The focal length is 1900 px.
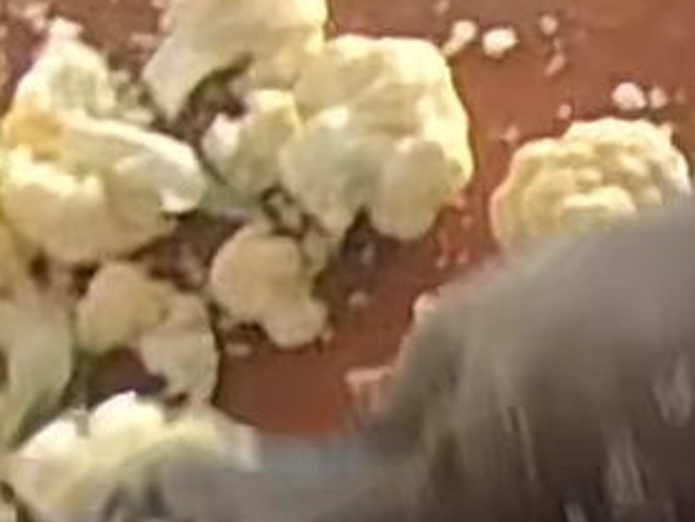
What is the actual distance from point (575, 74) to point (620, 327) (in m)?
0.194

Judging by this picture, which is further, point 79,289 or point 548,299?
point 79,289

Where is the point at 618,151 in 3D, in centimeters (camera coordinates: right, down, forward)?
(6.2, -2.5, 43.1)

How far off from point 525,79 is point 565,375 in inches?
7.70

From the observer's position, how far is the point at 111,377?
0.466 meters

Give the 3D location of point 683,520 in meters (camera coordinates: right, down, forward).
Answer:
(0.055, 0.043, 0.310)

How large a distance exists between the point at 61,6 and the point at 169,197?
0.093 m

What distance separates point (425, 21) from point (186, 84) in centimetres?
7.0

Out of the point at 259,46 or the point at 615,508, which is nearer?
the point at 615,508

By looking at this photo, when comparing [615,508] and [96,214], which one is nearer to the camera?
[615,508]

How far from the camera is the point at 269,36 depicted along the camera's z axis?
0.490 meters

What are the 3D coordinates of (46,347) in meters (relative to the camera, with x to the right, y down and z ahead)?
(-0.072, 0.021, 0.465)

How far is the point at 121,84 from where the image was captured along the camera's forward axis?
1.626 feet

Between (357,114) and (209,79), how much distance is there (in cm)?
6.1

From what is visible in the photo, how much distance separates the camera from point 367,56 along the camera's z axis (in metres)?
0.461

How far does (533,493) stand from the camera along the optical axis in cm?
31.4

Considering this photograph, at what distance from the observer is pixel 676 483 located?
309 millimetres

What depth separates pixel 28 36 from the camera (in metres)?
0.529

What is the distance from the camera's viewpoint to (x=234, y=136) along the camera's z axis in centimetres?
47.6

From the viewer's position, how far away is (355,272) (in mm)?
477

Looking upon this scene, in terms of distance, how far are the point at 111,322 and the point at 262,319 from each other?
0.037 meters
